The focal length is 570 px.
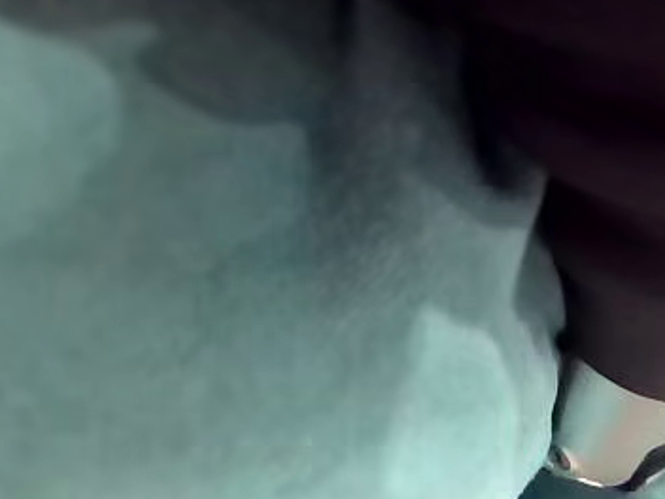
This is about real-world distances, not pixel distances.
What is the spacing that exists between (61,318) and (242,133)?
29 millimetres

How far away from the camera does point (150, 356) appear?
6.8 cm

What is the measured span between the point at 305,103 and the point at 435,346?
3.1 centimetres

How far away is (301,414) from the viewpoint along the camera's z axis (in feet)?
0.214

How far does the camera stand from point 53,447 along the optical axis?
69 millimetres

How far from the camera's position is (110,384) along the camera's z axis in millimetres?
68

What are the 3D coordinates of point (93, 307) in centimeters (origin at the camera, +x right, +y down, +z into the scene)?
(-2.6, 0.7, 7.0)

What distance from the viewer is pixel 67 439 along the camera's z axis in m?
0.069

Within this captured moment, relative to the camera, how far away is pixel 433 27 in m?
0.064

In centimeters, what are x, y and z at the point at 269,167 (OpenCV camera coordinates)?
(-0.7, -0.9, 6.7)

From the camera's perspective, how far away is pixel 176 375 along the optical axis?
0.067m

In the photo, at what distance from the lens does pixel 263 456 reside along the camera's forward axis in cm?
6.4

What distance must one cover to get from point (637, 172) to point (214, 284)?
5.0cm

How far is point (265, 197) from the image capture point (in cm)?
6.7

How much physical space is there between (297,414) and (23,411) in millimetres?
30

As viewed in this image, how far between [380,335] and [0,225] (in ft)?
0.141

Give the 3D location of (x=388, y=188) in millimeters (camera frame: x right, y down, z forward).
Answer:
(7, -7, 70)
